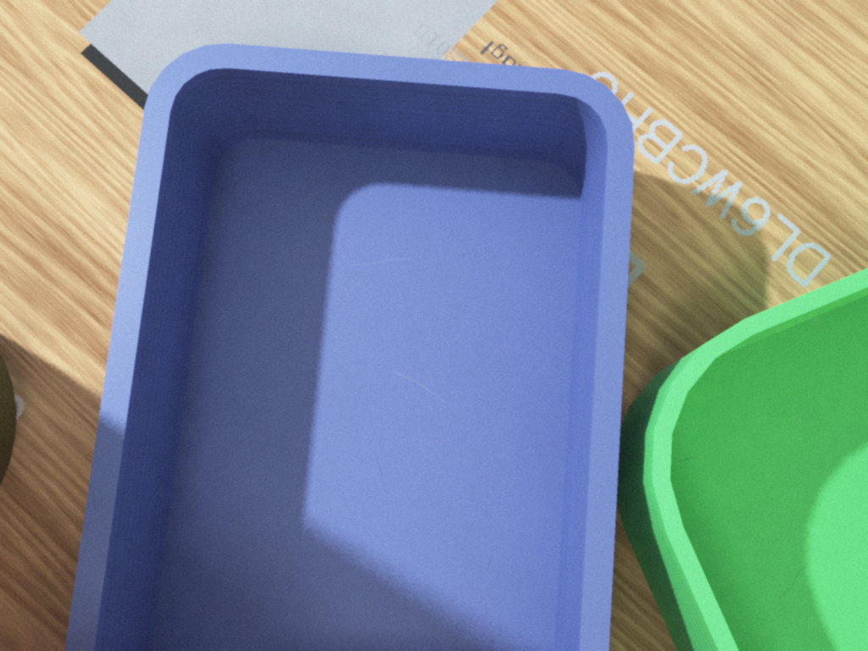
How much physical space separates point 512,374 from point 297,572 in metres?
0.074

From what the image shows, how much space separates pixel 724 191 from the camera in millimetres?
268

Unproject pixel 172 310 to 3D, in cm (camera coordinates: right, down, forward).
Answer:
(-6.3, -0.4, 23.9)

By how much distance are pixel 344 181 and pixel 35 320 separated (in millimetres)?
89

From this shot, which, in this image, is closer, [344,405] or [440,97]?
[440,97]

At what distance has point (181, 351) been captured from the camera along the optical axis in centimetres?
25.0

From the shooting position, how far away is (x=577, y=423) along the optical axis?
234 millimetres

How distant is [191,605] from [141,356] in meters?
0.069

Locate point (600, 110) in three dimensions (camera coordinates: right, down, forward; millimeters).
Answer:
(37, -48, 223)

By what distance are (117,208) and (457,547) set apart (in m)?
0.127

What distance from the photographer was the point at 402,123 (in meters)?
0.250

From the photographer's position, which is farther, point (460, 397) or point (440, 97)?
point (460, 397)

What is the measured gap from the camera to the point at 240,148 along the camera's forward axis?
0.268 metres

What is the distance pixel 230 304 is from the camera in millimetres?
260

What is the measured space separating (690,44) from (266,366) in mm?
146

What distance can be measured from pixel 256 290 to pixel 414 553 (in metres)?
0.079

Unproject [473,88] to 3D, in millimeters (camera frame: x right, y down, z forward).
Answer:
(9, -54, 225)

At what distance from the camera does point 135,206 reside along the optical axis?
22.0 centimetres

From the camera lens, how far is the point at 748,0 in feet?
0.913

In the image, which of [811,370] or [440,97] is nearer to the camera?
[440,97]

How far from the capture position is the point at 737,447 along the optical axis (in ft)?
0.829
